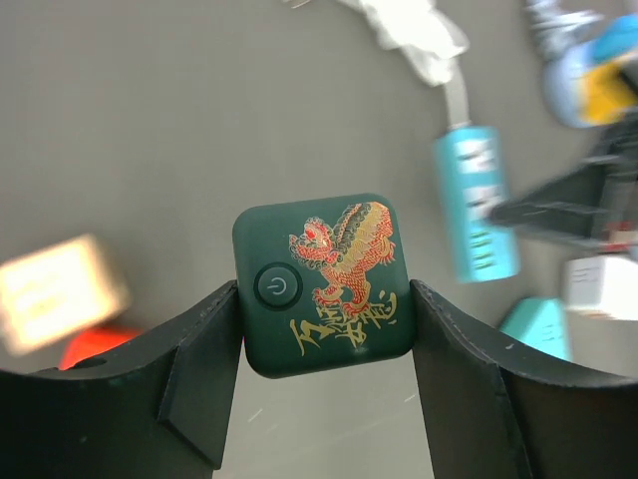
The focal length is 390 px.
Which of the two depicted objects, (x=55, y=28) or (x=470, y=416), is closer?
(x=470, y=416)

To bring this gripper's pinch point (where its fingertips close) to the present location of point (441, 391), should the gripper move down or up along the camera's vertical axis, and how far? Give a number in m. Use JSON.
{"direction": "down", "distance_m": 0.021}

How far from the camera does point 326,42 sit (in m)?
0.407

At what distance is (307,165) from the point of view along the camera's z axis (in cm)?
37.9

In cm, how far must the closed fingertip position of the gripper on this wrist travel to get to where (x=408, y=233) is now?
26.8

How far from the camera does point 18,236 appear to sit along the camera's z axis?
298mm

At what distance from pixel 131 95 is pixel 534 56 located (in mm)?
483

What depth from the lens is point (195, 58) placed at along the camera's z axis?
362 mm

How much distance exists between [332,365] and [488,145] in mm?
367

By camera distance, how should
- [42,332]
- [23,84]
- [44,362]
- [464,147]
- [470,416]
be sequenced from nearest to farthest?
[470,416] < [42,332] < [44,362] < [23,84] < [464,147]

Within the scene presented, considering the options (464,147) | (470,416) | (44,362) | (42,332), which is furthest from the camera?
(464,147)

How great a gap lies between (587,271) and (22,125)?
21.98 inches

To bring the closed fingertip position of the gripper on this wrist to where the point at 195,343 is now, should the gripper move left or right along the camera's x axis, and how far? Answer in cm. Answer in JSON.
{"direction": "left", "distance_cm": 3.1}

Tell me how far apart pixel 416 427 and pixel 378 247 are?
30.9 cm

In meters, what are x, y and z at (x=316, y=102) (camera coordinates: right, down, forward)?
(-0.008, -0.139, 0.393)

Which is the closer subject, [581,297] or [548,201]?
[548,201]

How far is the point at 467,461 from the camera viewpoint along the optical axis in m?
0.085

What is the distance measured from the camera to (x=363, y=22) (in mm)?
424

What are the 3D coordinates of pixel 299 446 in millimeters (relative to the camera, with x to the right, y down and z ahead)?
(-21, 180, 337)

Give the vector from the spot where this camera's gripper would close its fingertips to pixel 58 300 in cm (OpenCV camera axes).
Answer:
(-17.3, 2.0, 10.1)

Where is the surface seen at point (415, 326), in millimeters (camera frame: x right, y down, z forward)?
(30, 29, 128)

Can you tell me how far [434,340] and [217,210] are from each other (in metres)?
0.275

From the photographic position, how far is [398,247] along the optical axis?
0.131 meters

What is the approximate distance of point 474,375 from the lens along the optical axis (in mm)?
80

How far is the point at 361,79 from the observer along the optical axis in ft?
1.353

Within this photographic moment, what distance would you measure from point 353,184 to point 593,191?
20.1cm

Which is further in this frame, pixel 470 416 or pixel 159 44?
pixel 159 44
